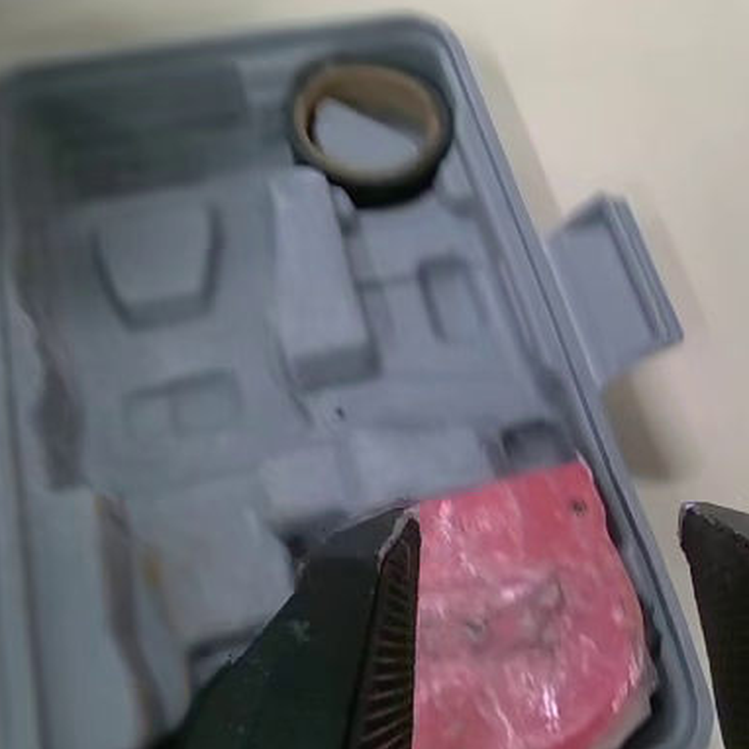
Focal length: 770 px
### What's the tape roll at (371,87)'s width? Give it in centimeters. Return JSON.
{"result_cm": 3.9}

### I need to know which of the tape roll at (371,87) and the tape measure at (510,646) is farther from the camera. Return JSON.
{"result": "tape roll"}

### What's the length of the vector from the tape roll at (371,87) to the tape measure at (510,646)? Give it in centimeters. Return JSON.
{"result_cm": 15.0}

